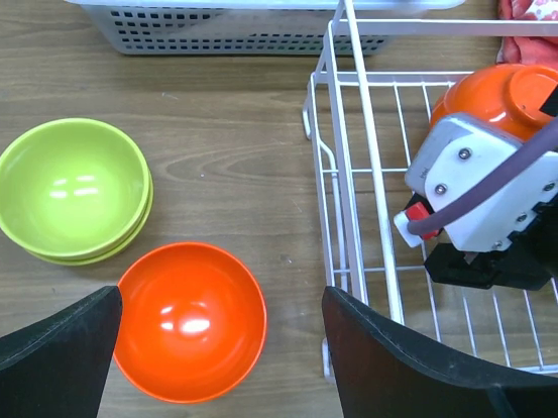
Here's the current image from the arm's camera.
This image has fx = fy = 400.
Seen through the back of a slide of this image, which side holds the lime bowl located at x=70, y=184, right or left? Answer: Right
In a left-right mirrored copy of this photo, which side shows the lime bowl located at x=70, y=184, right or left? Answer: Right
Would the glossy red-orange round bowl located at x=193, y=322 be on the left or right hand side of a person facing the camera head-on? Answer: Right
